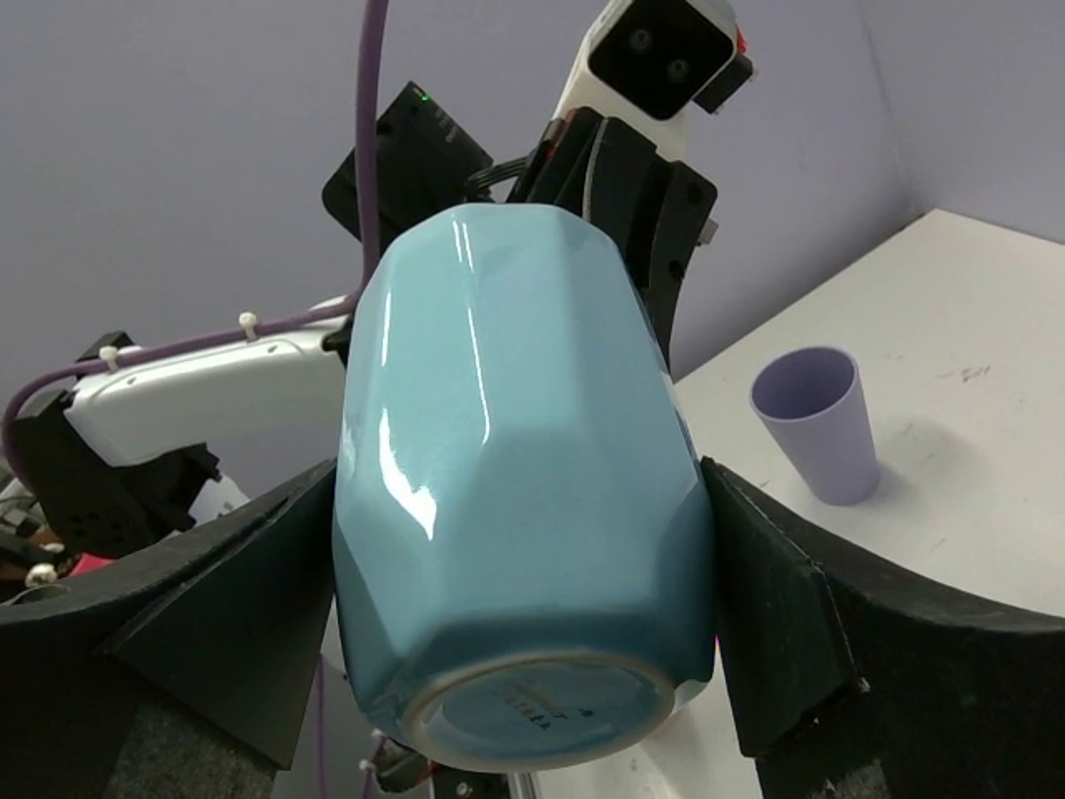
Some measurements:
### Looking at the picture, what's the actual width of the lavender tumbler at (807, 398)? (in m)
0.073 m

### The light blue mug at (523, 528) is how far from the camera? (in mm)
104 mm.

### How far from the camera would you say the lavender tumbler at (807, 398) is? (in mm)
Depth: 582 mm.

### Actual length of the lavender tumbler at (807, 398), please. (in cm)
Roughly 14.1 cm at its longest.

